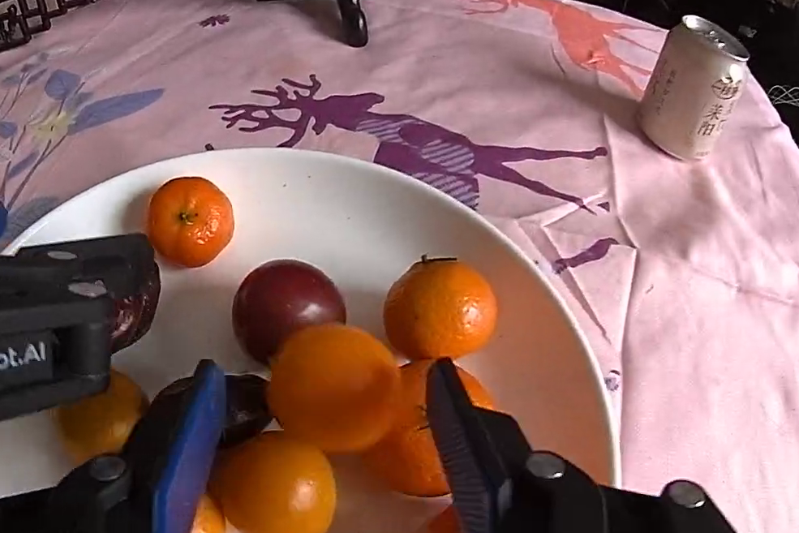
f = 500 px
**Question:** please estimate depth for the orange at (333, 390)
Use centimetres.
**Answer:** about 13.3 cm

**Question:** Depth of the cloth at (716, 288) from the viewer (centimetres)?
**Answer:** about 20.4 cm

**Question:** Give the 3D distance separating the drink can at (698, 75) and the cloth at (716, 288). Use centimetres.
**Answer:** about 13.8 cm

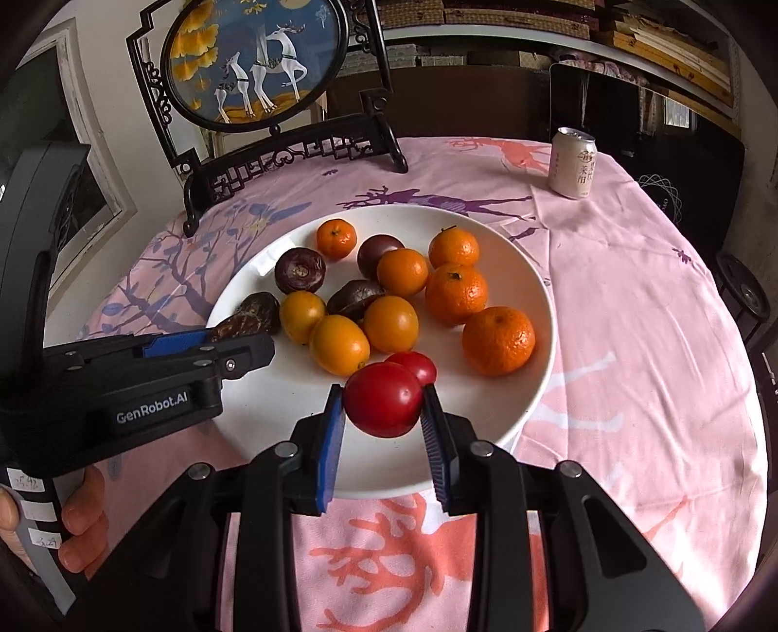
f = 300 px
**Question:** please estimate depth for the pale drink can
Use centimetres.
**Answer:** about 27.7 cm

**Question:** Depth of the white plate from the viewer (centimetres)?
**Answer:** about 18.8 cm

**Question:** Give the 3D distance separating the white plate at (263, 404) and the pale drink can at (574, 150). Use centimetres.
**Answer:** about 42.9 cm

